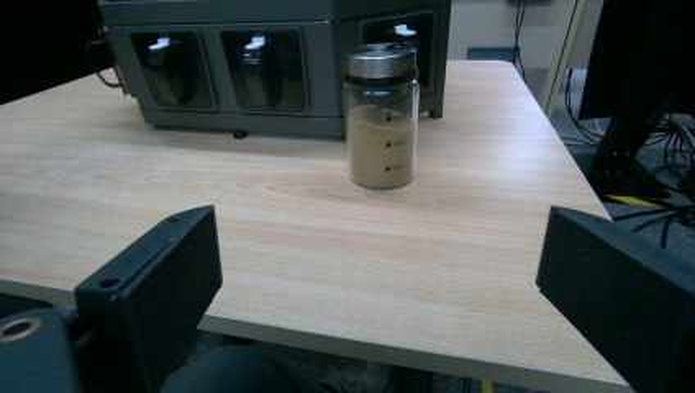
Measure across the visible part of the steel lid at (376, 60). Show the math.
Actual size ≈ 4.8 cm
Edge pixels: (345, 60), (415, 60)
Size in pixels = 415 - 345 = 70 px
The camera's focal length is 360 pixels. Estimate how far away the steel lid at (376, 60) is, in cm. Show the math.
Depth = focal length × actual size / size in pixels = 360 × 4.8 / 70 = 24.7 cm
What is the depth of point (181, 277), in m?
0.075
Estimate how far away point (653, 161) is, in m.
1.392
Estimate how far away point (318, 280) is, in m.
0.205
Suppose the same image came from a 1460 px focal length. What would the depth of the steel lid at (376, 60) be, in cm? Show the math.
Depth = focal length × actual size / size in pixels = 1460 × 4.8 / 70 = 100.1 cm
